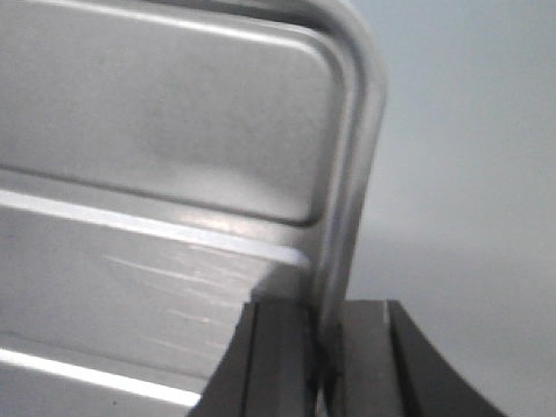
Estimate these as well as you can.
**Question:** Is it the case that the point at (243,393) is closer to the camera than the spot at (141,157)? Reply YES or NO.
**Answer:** YES

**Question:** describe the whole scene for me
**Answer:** A blurry close-up shows a grey metal object with a rounded rim and shiny ridges on the left, next to a plain grey surface on the right. Dark gripper fingers come up from the bottom edge, right by the rim.

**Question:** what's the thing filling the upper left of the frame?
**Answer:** a grey metal panel or tray with a raised, rounded rim

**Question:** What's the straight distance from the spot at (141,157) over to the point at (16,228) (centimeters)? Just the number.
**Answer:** 3.4

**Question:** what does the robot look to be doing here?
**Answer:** The gripper is positioned at the edge of a grey metal object, maybe about to grip it or already gripping it.

